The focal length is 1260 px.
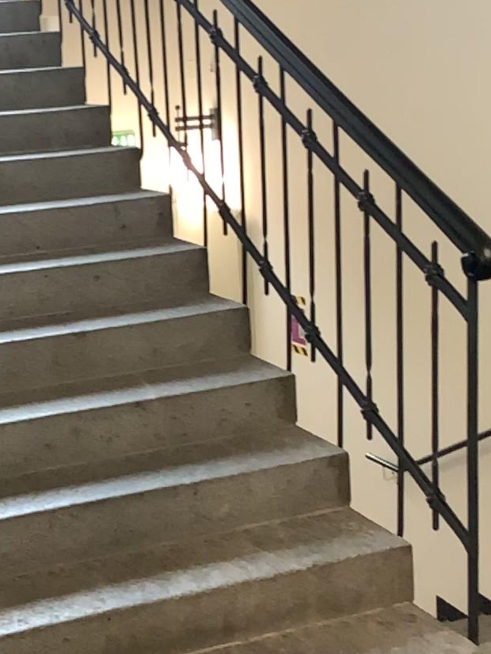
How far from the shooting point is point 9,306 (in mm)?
3834

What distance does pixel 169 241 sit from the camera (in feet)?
14.2

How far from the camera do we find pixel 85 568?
10.0ft

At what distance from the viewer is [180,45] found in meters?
4.44

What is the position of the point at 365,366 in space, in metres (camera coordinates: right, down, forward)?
(0.32, 0.11, 3.47)

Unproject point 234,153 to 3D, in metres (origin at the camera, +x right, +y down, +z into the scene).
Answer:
(-0.04, -0.56, 4.07)

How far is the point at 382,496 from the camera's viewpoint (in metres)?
3.48

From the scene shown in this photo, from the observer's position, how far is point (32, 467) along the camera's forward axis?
3305 millimetres

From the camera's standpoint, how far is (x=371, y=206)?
337 centimetres

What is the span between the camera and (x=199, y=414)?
3.58 metres

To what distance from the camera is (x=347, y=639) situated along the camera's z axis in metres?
3.08
